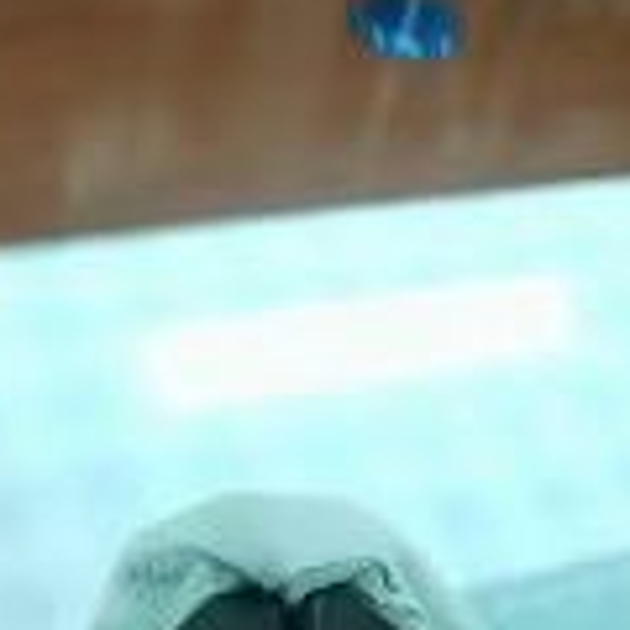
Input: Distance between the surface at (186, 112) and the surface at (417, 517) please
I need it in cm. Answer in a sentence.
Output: The distance separating the surface at (186, 112) and the surface at (417, 517) is roughly 43.2 cm.
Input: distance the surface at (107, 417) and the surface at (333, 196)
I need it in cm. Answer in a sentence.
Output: A string stretched from the surface at (107, 417) to the surface at (333, 196) would measure 30.8 cm.
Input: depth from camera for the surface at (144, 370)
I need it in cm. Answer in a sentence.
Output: In camera coordinates, the surface at (144, 370) has a depth of 89.3 cm.
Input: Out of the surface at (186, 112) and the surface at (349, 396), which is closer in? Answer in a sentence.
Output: The nearer to the camera, of the surface at (186, 112) and the surface at (349, 396), is the surface at (349, 396).
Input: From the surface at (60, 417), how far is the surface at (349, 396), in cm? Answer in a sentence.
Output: The vector from the surface at (60, 417) to the surface at (349, 396) has a length of 20.9 cm.
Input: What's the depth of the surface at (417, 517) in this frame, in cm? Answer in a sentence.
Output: From where the picture was taken, the surface at (417, 517) is about 85.8 cm away.
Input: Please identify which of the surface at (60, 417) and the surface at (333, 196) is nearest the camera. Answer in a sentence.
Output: Looking at the surface at (60, 417) and the surface at (333, 196), what sits nearer the lens is the surface at (60, 417).
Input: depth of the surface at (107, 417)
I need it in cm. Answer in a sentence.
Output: Measured from the camera, the surface at (107, 417) is 85.9 cm away.
